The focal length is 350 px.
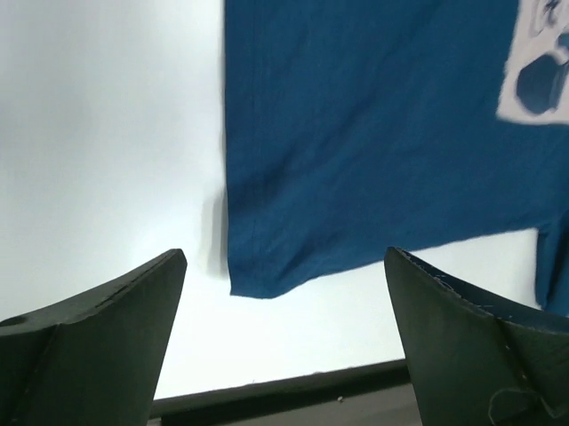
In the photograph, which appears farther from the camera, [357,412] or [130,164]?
[357,412]

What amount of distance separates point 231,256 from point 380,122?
6.32 inches

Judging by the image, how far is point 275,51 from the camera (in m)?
0.230

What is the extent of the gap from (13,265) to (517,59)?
1.434ft

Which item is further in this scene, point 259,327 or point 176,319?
point 259,327

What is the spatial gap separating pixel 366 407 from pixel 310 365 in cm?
10.7

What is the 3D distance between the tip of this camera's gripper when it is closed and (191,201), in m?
0.113

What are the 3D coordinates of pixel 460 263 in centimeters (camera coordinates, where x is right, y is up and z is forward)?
(19.1, -5.7, 37.7)

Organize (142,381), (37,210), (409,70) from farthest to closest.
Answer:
1. (409,70)
2. (37,210)
3. (142,381)

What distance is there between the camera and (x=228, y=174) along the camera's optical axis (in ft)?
0.794

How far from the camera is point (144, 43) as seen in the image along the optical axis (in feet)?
0.656

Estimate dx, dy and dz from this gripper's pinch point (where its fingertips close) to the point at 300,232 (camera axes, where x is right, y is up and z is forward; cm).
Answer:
(1.2, 0.1, 12.8)

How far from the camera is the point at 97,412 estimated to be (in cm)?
8.1

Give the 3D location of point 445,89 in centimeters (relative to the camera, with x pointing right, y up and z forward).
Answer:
(13.7, 10.6, 29.7)

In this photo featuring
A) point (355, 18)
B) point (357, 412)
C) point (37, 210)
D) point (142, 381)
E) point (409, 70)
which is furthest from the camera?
point (357, 412)

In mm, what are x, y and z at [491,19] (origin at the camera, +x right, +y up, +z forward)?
(175, 166, 295)

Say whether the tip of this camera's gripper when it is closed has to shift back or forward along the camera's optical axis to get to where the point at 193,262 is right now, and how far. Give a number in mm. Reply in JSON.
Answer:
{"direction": "forward", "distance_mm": 103}

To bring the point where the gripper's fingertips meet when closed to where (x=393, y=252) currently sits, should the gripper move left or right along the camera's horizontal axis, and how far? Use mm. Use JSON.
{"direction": "right", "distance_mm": 45}

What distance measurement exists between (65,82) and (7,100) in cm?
3.0

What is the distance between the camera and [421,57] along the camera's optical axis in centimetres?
27.8

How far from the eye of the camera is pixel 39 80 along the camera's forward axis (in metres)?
0.186

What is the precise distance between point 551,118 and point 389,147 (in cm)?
21.3

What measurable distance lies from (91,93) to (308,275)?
0.658 feet

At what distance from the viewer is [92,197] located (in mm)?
213

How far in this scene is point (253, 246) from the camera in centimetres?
26.2

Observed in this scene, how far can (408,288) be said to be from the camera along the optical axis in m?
0.121

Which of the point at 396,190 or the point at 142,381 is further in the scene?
the point at 396,190
